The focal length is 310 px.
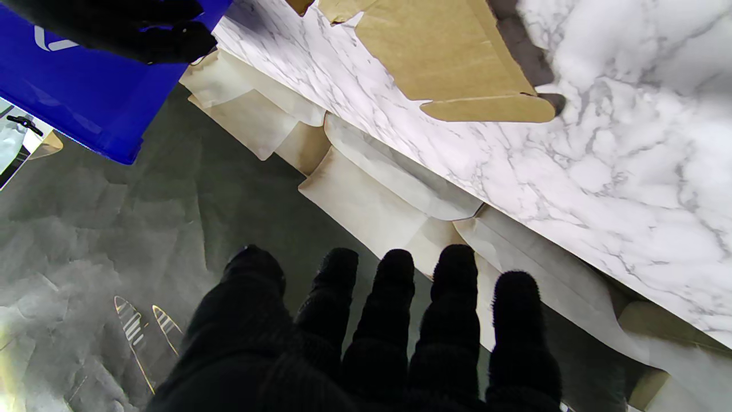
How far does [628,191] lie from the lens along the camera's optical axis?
0.777ft

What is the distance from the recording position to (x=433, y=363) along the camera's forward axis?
0.101 m

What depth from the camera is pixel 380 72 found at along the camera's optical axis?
0.327 metres

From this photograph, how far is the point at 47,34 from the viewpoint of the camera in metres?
0.287

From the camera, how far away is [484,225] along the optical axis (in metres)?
0.676

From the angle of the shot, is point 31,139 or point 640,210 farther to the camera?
point 31,139

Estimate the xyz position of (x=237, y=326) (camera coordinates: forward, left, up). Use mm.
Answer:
(66, 26, -23)

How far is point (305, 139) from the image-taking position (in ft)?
2.694

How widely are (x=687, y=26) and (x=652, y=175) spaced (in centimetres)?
11.4

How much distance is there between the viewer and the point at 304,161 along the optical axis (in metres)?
0.811

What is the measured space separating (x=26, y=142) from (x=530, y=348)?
56.01 inches

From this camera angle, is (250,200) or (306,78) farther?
(250,200)

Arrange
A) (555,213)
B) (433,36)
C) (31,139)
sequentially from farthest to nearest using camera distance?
(31,139), (555,213), (433,36)

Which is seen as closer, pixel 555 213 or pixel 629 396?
pixel 555 213

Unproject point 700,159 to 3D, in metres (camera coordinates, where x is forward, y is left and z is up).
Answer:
(0.175, -0.195, 0.033)

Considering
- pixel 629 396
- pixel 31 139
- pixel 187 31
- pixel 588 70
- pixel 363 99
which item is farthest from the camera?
pixel 31 139

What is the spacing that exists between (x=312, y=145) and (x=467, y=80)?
0.617 m

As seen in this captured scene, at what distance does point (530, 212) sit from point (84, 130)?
0.508 meters

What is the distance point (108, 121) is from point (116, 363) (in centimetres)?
69.3

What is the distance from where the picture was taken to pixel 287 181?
2.561 feet

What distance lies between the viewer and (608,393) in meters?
0.574

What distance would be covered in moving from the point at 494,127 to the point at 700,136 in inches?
5.35

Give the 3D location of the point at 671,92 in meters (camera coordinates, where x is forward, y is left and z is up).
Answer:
(0.154, -0.157, 0.063)
